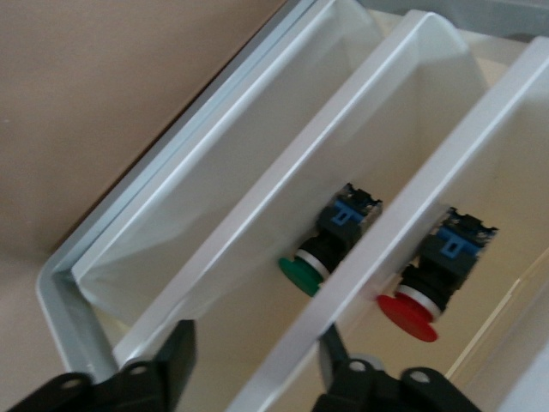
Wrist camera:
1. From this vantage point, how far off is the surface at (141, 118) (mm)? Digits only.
202
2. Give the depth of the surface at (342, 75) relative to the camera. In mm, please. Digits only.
246
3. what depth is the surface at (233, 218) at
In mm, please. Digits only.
169
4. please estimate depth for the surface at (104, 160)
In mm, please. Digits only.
201
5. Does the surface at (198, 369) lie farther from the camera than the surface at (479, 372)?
yes
